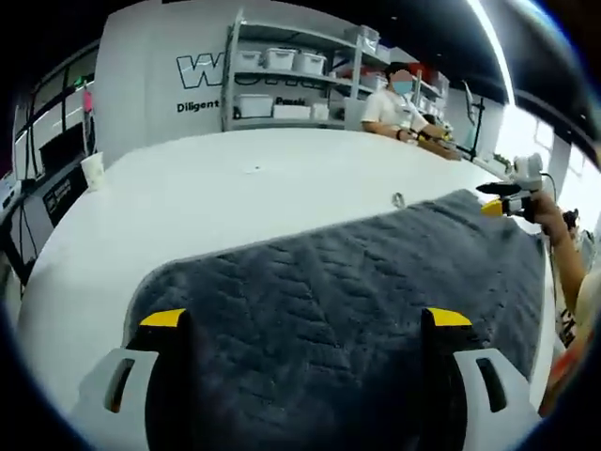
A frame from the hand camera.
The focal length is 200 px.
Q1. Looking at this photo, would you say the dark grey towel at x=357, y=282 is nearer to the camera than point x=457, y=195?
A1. yep

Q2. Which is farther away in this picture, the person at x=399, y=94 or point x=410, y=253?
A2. the person at x=399, y=94

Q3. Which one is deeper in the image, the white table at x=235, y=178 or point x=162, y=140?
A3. point x=162, y=140

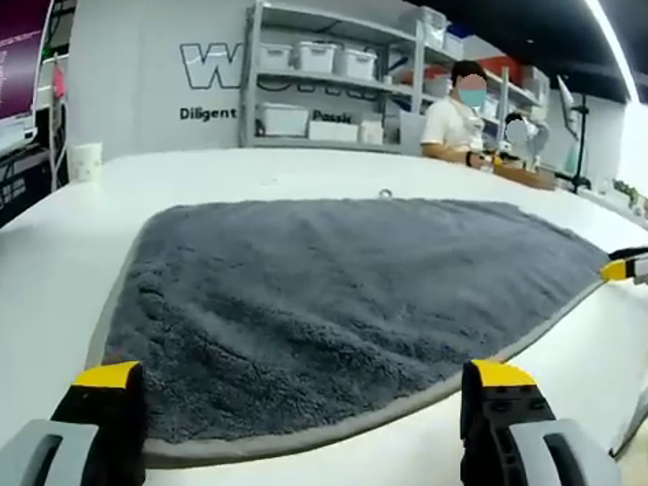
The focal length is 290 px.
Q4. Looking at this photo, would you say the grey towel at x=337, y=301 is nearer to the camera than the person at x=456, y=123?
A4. yep

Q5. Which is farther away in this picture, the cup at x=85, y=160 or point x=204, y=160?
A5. point x=204, y=160

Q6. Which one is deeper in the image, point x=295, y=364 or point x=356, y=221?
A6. point x=356, y=221

